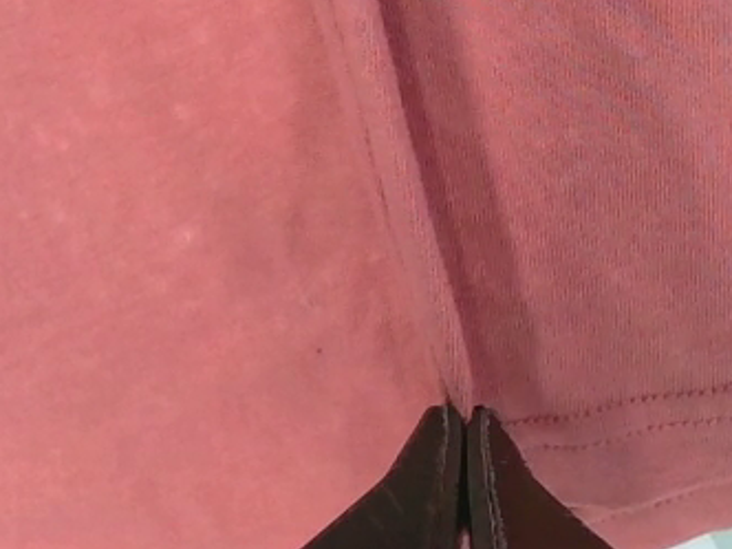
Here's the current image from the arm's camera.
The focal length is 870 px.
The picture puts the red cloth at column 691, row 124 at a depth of 13.5 centimeters.
